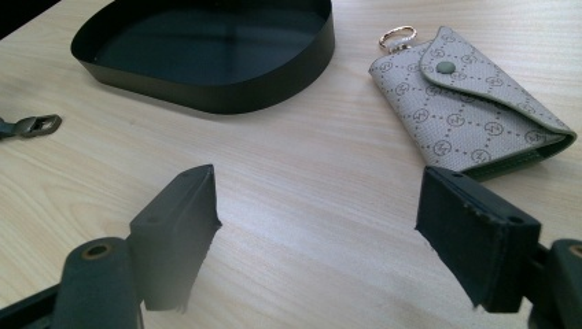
Point to the pouch.
(474, 113)
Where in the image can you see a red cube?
red cube not found
